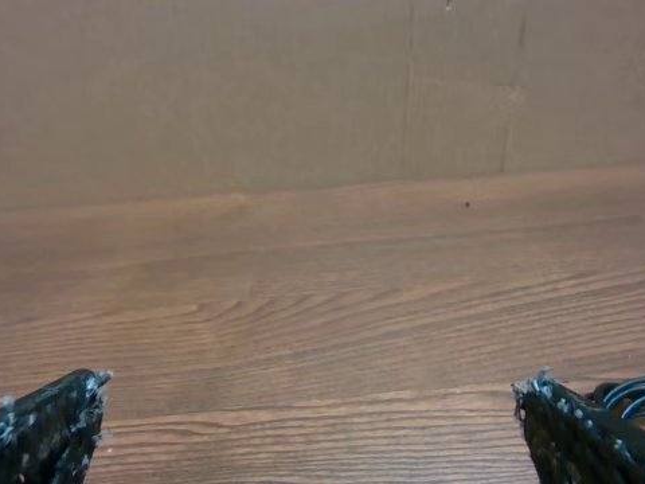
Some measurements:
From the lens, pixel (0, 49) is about five hundred fourteen millimetres away.
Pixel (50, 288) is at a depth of four hundred thirty-four millimetres.
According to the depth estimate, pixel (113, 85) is five hundred forty-two millimetres from the camera.
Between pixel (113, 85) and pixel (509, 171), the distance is five hundred forty-four millimetres.
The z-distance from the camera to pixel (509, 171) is six hundred twenty-five millimetres.
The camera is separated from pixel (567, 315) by three hundred sixty millimetres.
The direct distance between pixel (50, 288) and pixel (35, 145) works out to two hundred forty-six millimetres.
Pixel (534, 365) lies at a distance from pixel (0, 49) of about six hundred fifty-seven millimetres.
